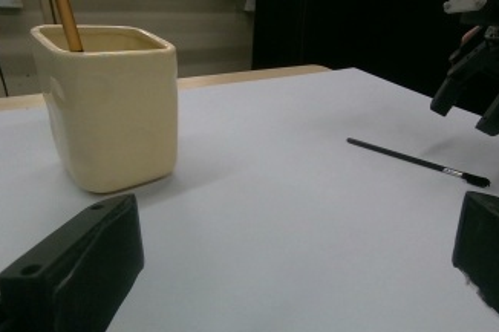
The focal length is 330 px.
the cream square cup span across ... 0.091 meters
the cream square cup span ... 0.135 meters
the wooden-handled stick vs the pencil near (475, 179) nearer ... the wooden-handled stick
